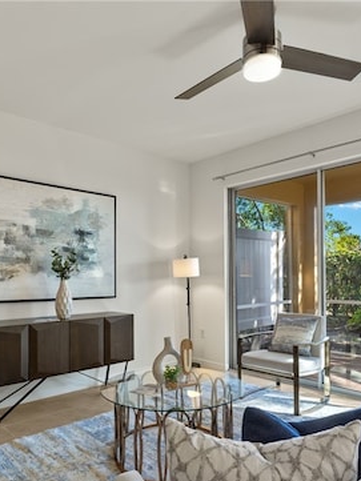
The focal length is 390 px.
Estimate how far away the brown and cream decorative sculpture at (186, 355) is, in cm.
291.2
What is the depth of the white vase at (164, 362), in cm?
277.1
